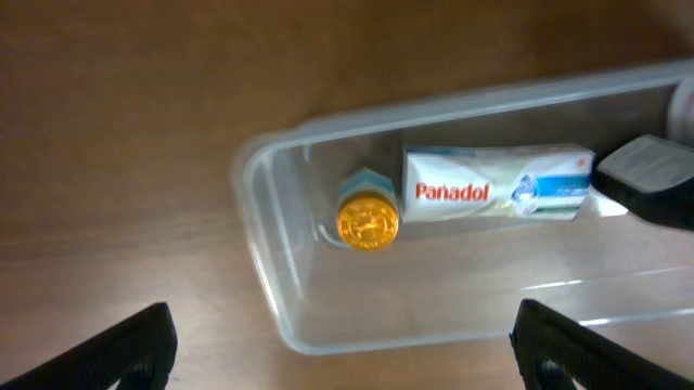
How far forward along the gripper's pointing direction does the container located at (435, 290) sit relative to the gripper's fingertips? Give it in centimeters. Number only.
17
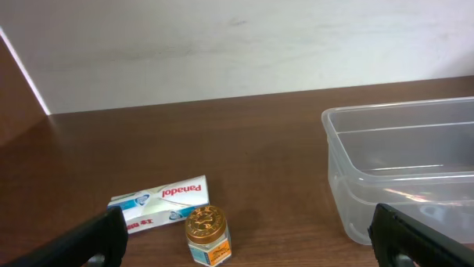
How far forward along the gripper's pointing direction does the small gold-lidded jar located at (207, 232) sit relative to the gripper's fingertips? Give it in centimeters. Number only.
10
